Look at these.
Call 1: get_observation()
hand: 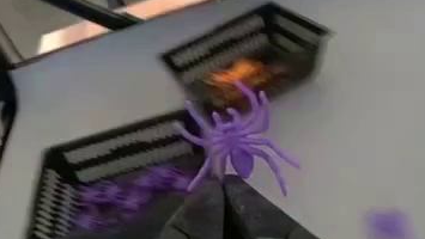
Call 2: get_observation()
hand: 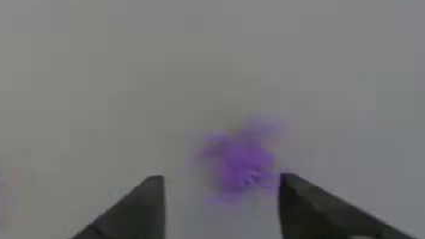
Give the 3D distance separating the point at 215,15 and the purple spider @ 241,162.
Approximately 2.1 inches
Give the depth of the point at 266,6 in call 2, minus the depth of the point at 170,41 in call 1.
-16.2 inches
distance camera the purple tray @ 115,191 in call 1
Approximately 14.3 inches
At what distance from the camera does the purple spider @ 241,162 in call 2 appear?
Approximately 5.5 inches
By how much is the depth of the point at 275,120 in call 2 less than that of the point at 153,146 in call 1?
9.1 inches
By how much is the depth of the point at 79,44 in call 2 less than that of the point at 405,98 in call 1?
9.7 inches
